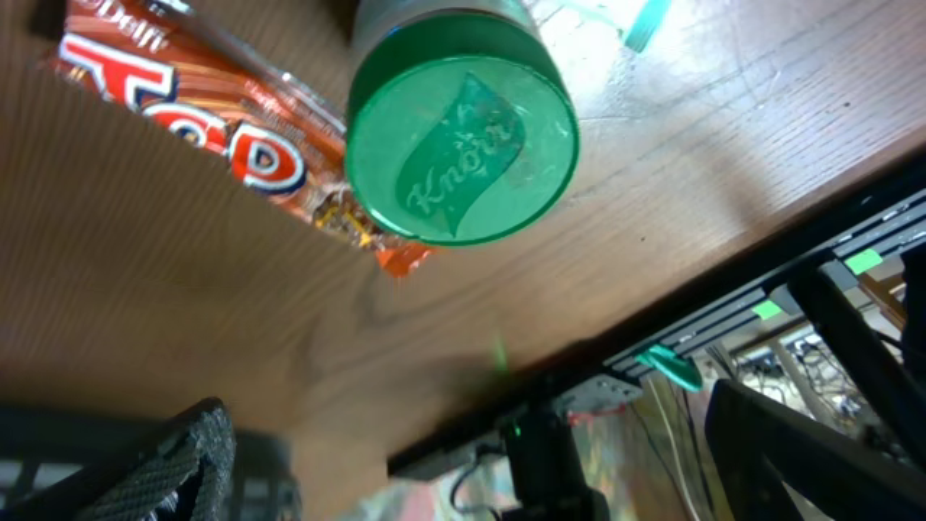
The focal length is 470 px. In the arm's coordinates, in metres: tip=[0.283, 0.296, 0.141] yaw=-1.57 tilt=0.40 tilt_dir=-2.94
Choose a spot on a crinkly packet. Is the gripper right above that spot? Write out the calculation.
Crinkly packet: pixel (165, 65)
Spot straight below the gripper: (440, 206)
Offset right in the image ≈ -0.091 m
Offset up in the image ≈ 0.023 m
Image right, in the arm's axes = (cos(yaw), sin(yaw)) = (cos(-1.57), sin(-1.57)) = (0.001, -1.000)
Image up, in the arm's axes = (-sin(yaw), cos(yaw)) = (1.000, 0.001)
Move = offset right × image right + offset up × image up = -0.091 × (0.001, -1.000) + 0.023 × (1.000, 0.001) = (0.023, 0.091) m
Target = tip + move = (0.283, 0.296) + (0.023, 0.091) = (0.306, 0.387) m
Length of the move = √(0.023² + 0.091²) = 0.094 m
Lined up (within 0.02 m)? 0.094 ≥ 0.02, so no
